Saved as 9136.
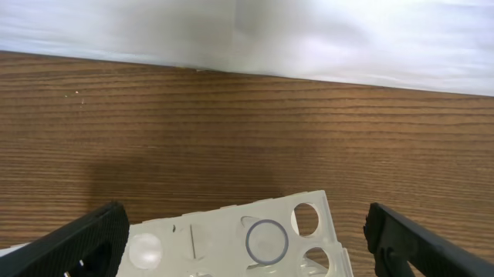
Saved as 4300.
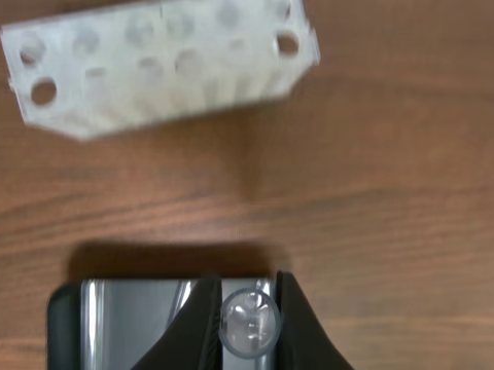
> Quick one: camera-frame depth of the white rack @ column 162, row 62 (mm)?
206 mm
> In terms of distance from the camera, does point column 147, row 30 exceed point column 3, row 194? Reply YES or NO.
NO
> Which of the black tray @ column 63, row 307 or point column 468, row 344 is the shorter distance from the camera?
The black tray @ column 63, row 307
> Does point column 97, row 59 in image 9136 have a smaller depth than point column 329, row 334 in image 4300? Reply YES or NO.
YES
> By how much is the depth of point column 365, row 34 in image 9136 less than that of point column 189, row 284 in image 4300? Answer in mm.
78 mm
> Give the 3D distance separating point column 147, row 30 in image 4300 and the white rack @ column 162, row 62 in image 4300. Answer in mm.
20 mm
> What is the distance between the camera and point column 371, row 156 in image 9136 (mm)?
254 mm
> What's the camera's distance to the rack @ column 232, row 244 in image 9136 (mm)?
135 mm
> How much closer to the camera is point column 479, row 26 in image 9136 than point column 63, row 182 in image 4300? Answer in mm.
88 mm
